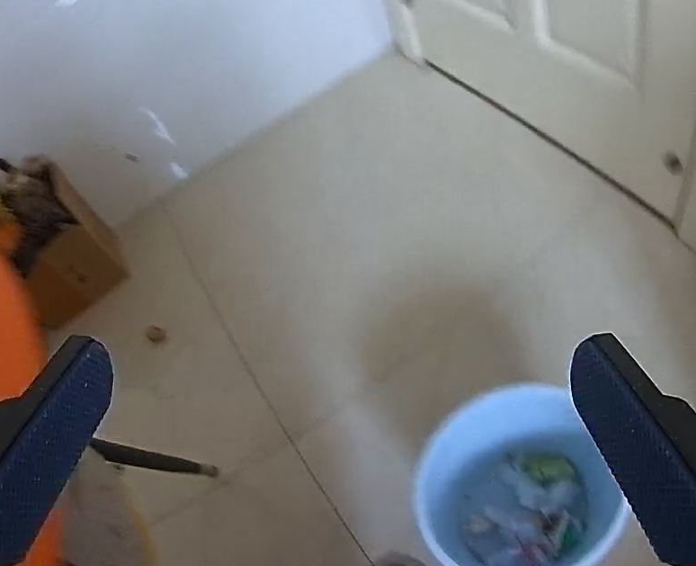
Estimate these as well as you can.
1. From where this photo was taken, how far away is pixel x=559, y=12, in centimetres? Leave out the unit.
84.9
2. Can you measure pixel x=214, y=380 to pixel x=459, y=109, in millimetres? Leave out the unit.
854
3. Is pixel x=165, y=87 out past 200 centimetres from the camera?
Nope
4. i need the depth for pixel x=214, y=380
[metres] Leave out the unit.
1.074
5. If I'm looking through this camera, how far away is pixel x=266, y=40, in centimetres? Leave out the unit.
127.9
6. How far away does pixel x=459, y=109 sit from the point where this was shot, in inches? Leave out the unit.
51.2
